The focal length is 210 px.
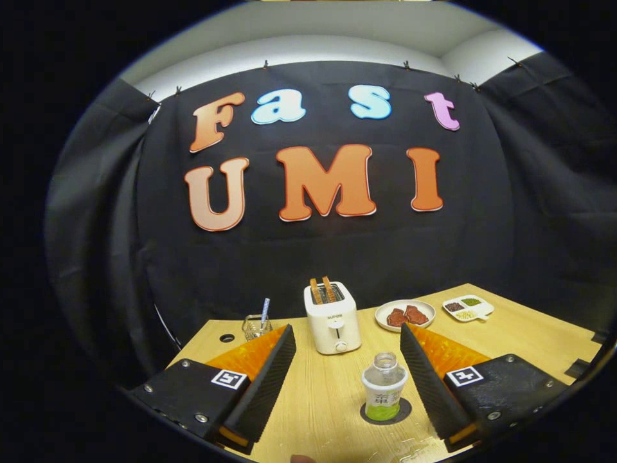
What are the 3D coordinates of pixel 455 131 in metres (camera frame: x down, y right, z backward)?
(-0.585, 0.681, -0.733)

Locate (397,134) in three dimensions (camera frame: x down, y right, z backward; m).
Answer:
(-0.469, 0.343, -0.725)

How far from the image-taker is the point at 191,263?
75.4 centimetres

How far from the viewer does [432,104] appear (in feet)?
2.392

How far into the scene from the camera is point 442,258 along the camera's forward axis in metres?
0.737

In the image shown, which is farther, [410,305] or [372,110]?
[372,110]

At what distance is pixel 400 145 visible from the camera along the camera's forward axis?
72.5 cm

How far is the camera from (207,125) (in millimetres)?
743

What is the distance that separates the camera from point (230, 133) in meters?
0.736

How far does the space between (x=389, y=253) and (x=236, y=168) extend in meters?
0.676

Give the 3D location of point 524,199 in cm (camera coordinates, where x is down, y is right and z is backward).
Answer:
(-22.1, 109.3, -63.8)

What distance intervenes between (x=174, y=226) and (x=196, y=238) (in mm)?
134

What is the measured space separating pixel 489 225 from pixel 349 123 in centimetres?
83.9

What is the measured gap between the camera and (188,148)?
0.744 m

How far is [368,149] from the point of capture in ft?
2.356

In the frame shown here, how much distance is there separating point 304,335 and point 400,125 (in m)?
0.963

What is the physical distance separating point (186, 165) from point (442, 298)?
1182 mm

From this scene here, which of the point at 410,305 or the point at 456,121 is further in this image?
the point at 456,121

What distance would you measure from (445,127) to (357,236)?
75.4cm

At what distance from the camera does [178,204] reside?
748mm
